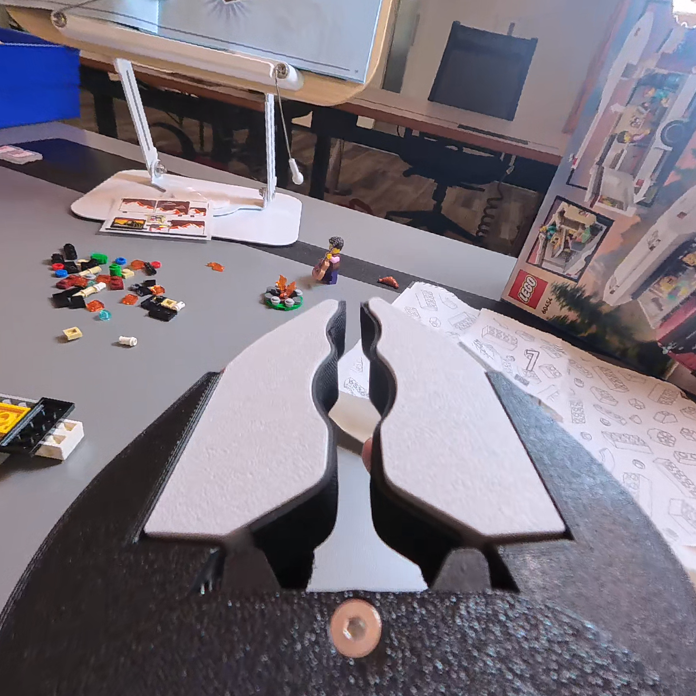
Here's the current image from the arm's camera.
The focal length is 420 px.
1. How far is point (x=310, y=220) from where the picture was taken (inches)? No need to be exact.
20 in
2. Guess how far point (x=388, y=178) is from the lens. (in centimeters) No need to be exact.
360 cm
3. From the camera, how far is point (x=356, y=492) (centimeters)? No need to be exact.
22 cm
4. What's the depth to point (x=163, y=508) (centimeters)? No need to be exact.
7 cm
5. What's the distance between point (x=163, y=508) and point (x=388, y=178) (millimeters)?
3861 mm
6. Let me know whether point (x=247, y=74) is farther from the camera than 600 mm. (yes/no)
no
